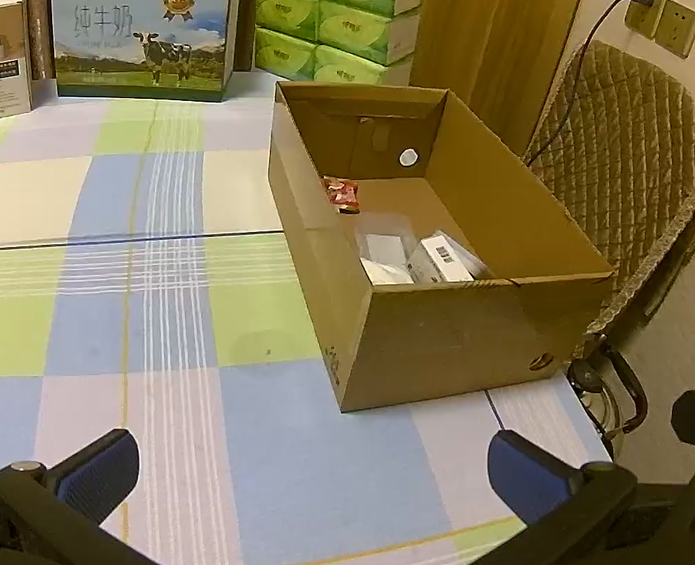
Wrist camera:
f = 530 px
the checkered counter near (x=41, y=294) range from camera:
45 centimetres.
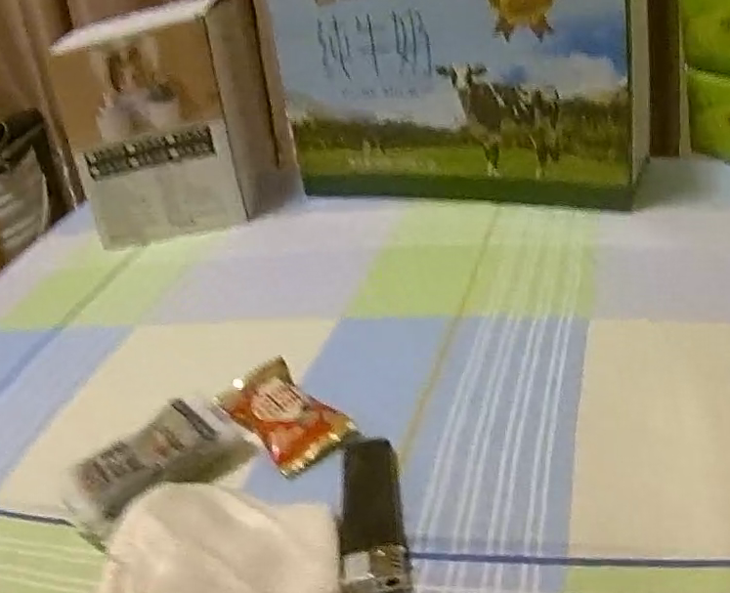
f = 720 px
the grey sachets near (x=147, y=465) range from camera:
32 centimetres.
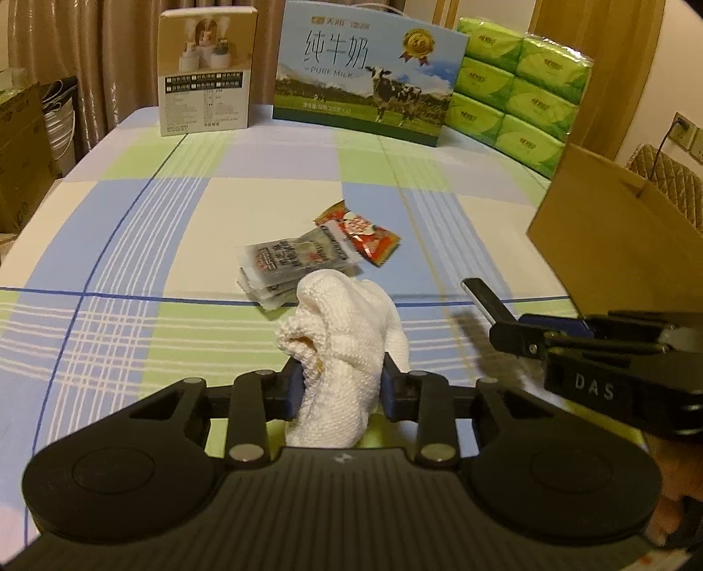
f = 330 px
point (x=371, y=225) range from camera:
29 centimetres.
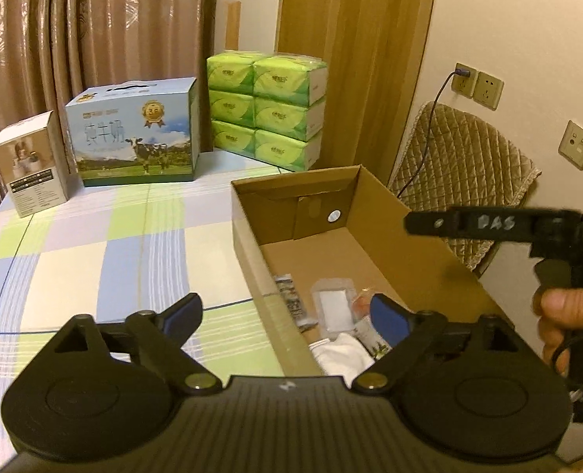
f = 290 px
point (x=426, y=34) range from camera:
71 centimetres.
